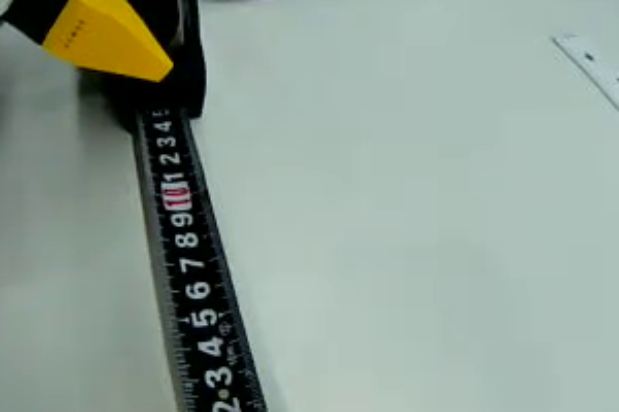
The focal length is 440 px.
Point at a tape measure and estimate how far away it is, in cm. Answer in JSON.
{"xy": [219, 390], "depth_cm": 11.7}
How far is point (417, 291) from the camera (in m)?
0.15
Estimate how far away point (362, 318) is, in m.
0.15
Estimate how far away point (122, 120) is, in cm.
19.4
